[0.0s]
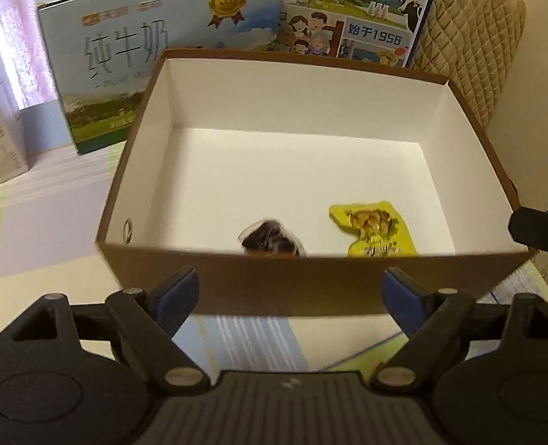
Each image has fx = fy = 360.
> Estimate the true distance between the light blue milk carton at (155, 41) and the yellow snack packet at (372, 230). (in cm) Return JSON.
{"answer_cm": 30.6}
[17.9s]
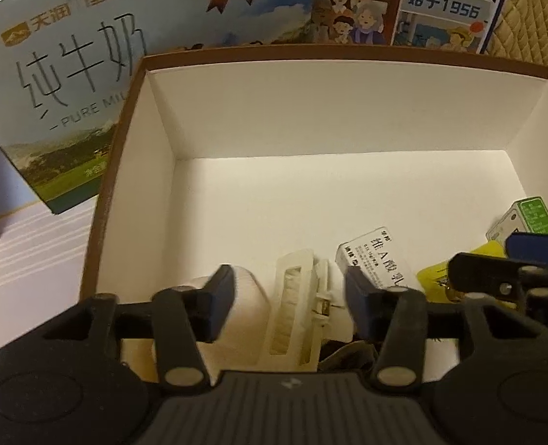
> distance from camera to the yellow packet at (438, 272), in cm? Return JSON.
{"answer_cm": 25.7}
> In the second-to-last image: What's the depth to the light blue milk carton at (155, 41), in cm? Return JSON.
{"answer_cm": 33.7}
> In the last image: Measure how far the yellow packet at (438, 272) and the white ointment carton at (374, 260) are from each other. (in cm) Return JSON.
{"answer_cm": 5.8}
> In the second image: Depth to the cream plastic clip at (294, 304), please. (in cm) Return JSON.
{"answer_cm": 21.8}
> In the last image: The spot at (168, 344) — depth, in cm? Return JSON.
{"answer_cm": 7.5}
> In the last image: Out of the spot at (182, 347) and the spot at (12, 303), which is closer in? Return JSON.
{"answer": "spot at (182, 347)"}
